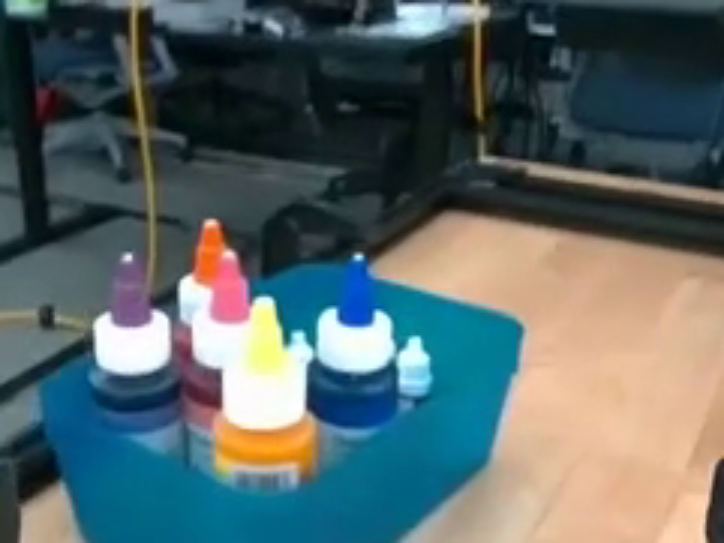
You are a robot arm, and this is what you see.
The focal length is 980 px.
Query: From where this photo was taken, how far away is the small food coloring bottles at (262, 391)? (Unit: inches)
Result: 12.2 in
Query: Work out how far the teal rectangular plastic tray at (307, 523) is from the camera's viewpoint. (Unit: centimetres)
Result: 32.0 cm
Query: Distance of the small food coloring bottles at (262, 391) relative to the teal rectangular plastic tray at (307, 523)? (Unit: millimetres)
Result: 49 mm
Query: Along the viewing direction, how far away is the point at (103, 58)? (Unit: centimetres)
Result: 384.0 cm
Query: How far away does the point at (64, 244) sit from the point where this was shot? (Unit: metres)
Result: 2.977 m
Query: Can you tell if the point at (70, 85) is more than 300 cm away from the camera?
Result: yes
